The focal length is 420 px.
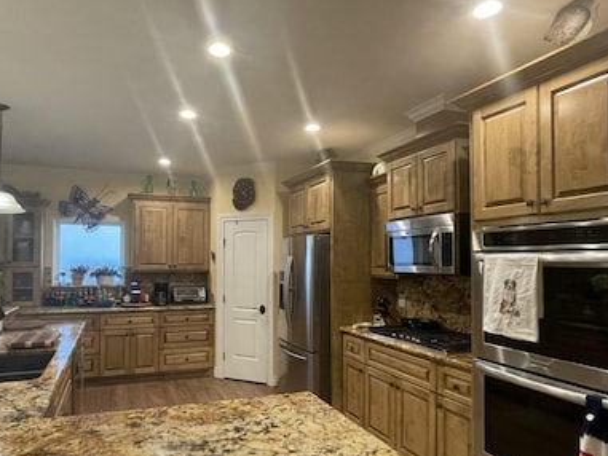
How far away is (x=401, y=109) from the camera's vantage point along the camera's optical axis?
3515 millimetres

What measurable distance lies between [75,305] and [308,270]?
10.1 ft

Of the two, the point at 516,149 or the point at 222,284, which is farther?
the point at 222,284

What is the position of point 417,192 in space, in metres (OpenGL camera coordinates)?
(0.82, 0.26, -3.32)

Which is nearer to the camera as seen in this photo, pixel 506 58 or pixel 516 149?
pixel 516 149

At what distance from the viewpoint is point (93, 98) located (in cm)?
306

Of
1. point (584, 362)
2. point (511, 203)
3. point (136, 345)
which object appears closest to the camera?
point (584, 362)

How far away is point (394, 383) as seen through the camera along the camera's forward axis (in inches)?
120

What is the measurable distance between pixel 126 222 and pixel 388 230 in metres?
3.67

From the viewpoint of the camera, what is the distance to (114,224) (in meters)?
5.47

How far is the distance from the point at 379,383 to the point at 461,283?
3.36ft

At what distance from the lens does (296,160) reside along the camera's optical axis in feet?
16.9

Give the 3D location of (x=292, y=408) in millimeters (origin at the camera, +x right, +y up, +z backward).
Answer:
(-46, -620, -1405)

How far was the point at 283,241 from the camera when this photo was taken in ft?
15.8

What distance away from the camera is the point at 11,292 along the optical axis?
185 inches

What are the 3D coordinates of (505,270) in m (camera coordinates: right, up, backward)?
(0.96, -0.21, -2.17)

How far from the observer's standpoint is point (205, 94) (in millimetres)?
3079

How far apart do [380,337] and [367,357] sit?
0.25 m

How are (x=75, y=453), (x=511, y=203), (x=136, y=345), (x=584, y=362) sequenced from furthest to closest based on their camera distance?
(x=136, y=345) > (x=511, y=203) > (x=584, y=362) > (x=75, y=453)

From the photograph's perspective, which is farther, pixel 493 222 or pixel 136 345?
pixel 136 345

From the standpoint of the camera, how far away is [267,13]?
2.12 m

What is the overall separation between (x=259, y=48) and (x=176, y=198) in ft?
10.8

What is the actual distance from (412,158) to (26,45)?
8.83 ft
